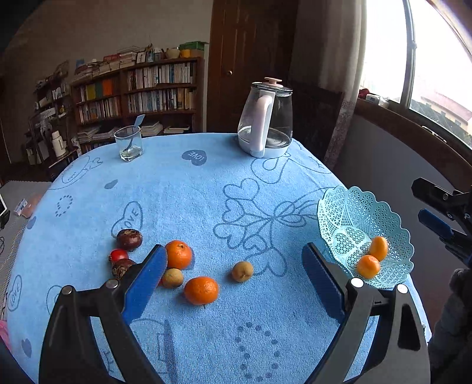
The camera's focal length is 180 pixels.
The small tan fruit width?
About 28 mm.
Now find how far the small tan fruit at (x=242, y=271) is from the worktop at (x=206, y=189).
About 183 mm.
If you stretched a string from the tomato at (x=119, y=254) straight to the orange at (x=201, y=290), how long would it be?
About 125 mm.
